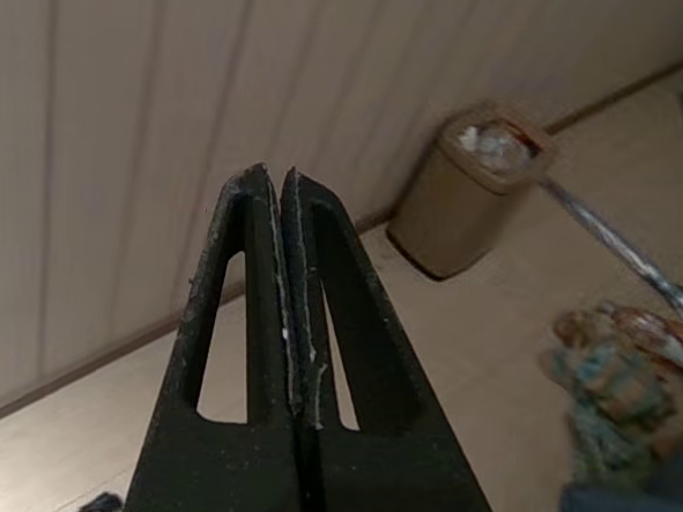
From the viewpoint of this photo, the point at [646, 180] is 176 centimeters away.
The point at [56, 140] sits 64 centimeters from the camera.
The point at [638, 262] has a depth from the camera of 161 centimeters.
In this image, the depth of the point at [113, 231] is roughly 80 centimeters.
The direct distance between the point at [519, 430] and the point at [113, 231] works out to 78 centimeters.
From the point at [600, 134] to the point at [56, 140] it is 139 centimeters.
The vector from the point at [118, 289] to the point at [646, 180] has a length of 128 centimeters.
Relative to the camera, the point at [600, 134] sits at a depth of 176 centimeters.
